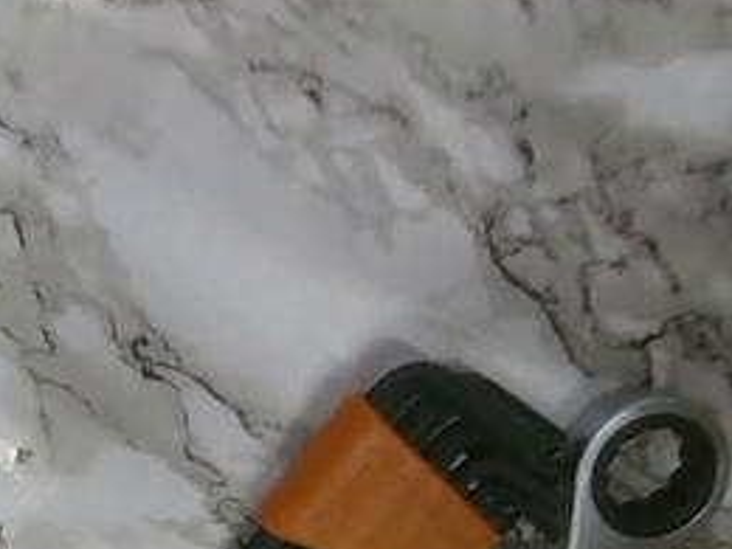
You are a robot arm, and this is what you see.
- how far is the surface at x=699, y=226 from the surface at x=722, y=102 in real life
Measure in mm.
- About 23 millimetres apart.
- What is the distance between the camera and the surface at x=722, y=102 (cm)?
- Roughly 21.5 centimetres.
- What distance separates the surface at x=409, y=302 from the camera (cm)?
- I'd estimate 21.2 centimetres.
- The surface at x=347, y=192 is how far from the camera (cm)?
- The surface at x=347, y=192 sits about 20.6 centimetres away.
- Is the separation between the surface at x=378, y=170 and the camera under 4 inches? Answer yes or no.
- no
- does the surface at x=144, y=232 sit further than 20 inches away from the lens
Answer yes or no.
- no
